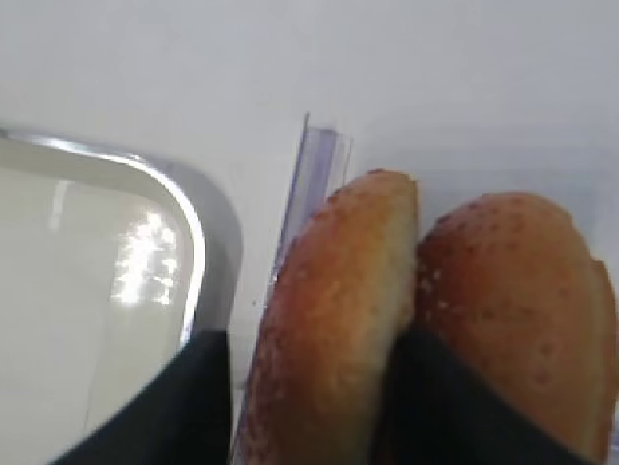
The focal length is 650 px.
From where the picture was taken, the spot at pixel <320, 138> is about 21.2 cm away.
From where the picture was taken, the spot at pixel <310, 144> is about 21.3 cm away.
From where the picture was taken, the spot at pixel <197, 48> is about 21.4 cm away.
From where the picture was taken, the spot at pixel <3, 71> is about 21.6 cm away.
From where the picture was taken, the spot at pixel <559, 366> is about 11.5 cm away.
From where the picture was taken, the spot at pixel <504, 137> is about 21.0 cm away.
